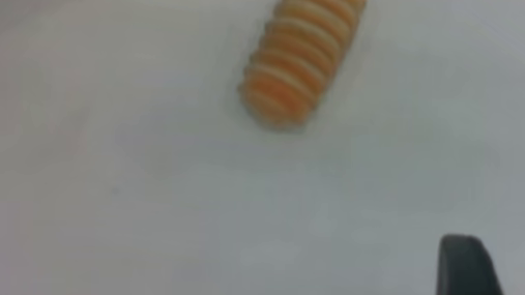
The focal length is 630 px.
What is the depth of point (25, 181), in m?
0.44
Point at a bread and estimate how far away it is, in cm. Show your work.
Pixel: (302, 43)
Edge pixels: (265, 26), (341, 63)
Apparent span = √((341 − 265)² + (63 − 26)²) = 85 px
Real span ≈ 6.3 cm
Depth = focal length × real span / apparent span = 630 × 6.3 / 85 = 46.7 cm
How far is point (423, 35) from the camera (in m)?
0.53
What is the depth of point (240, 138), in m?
0.47
